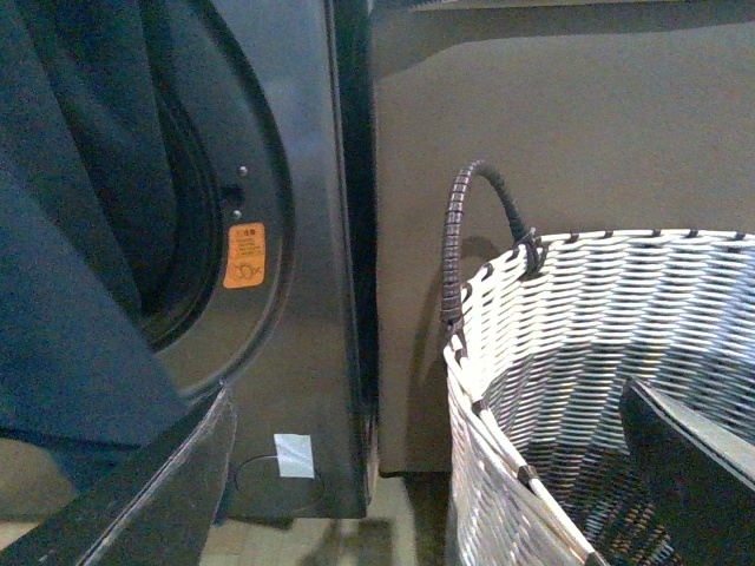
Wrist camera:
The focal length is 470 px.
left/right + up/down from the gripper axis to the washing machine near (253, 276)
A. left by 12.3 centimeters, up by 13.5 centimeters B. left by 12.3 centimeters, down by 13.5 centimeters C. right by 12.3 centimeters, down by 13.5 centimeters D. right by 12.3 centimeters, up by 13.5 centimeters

B.

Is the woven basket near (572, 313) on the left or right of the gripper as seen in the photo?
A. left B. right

B.

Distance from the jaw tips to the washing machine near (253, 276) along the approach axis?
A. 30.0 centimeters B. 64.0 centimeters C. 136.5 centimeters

A.

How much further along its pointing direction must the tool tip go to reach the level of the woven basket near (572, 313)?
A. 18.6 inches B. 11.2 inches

B.

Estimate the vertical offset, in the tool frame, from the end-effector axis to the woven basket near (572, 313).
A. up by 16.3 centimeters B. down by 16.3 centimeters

B.

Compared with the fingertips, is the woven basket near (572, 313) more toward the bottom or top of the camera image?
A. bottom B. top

B.

